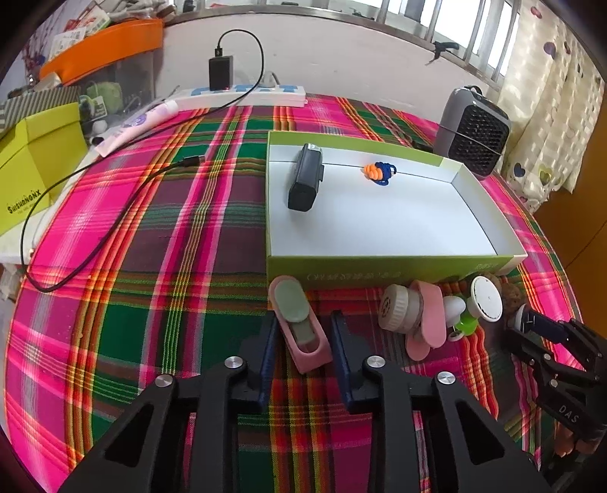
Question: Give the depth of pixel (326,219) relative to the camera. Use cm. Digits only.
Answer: 17.8

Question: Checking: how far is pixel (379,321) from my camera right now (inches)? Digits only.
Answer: 5.1

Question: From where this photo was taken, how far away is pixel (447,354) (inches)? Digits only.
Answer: 4.9

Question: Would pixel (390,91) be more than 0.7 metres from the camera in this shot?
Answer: Nope

